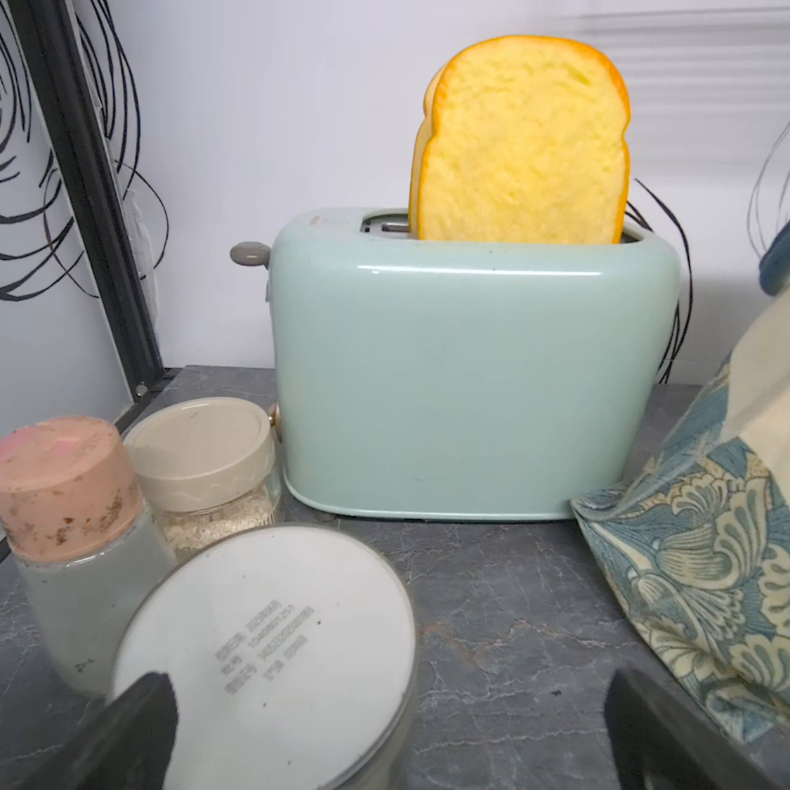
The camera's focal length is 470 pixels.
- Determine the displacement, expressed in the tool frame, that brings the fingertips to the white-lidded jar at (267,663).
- left by 0.033 metres, then down by 0.023 metres, then forward by 0.025 metres
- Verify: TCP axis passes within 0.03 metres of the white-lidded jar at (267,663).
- no
